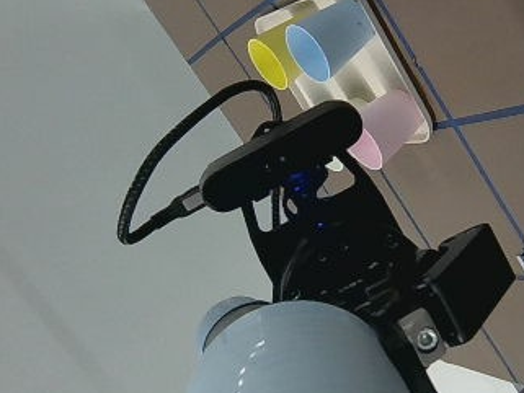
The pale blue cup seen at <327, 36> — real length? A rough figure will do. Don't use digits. Four inches
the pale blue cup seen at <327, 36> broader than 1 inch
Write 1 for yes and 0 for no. 1
